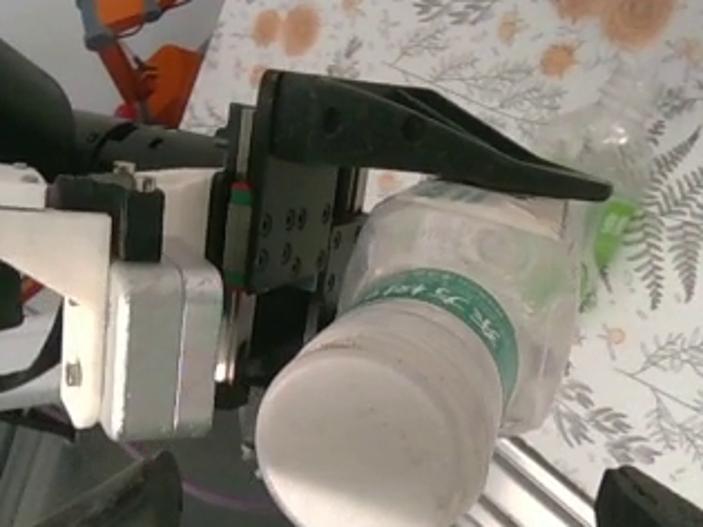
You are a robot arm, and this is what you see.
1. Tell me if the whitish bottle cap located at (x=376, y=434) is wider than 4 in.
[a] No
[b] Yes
a
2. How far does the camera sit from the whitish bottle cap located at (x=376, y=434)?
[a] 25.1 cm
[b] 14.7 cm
b
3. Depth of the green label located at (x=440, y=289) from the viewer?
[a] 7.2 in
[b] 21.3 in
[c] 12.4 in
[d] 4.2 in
a
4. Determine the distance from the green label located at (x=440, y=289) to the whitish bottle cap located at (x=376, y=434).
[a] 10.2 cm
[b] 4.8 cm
b
